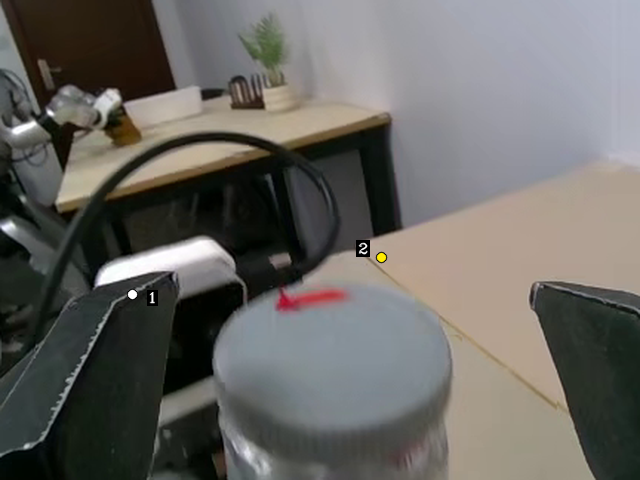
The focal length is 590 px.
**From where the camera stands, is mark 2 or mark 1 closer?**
mark 1

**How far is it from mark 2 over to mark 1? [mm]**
638

